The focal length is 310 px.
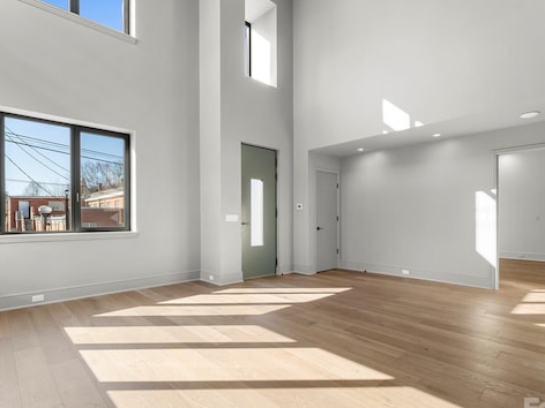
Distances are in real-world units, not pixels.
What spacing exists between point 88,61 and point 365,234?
5737 millimetres

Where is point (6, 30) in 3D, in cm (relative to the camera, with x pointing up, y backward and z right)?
(214, -395, -330)

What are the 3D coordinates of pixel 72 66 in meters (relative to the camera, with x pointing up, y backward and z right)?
(1.92, -4.44, -2.81)

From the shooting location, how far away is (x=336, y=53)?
19.0 ft

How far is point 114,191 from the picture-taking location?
4913 millimetres

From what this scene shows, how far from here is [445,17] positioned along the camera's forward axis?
447cm

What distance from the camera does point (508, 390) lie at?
2.00 m

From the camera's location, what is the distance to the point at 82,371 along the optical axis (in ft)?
7.48

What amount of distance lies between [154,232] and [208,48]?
3412mm

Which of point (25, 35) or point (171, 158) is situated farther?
point (171, 158)

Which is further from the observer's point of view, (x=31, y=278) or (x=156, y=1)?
(x=156, y=1)

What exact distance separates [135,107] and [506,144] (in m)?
5.89

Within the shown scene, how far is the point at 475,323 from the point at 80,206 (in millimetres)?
5339

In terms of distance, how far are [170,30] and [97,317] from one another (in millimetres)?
4781

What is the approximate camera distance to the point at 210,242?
18.0 feet

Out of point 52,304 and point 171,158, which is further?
point 171,158

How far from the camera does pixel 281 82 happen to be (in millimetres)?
6468

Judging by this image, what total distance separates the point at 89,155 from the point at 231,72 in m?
2.75

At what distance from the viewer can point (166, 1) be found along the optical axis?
551cm

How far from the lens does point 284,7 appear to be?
21.8 feet

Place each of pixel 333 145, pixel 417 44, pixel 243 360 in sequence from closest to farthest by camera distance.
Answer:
1. pixel 243 360
2. pixel 417 44
3. pixel 333 145

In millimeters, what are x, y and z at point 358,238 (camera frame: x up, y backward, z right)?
(-755, -6661, 1875)

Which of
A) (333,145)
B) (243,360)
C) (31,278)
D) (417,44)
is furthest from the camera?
(333,145)
